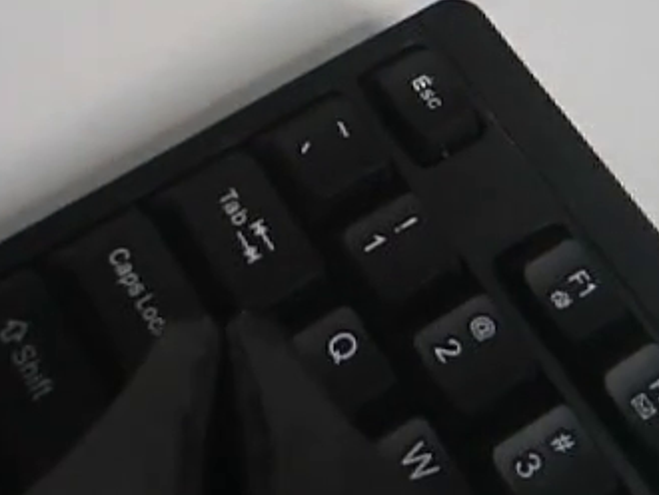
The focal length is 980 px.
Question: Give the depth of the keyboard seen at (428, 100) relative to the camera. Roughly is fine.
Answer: about 16 centimetres

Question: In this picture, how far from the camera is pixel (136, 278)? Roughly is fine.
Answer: about 15 centimetres

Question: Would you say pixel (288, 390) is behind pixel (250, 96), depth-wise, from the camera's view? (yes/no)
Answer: no

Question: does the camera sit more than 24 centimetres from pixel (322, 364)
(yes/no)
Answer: no

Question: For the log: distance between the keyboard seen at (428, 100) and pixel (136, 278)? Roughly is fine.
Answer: about 6 centimetres

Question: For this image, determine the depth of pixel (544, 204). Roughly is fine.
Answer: about 16 centimetres

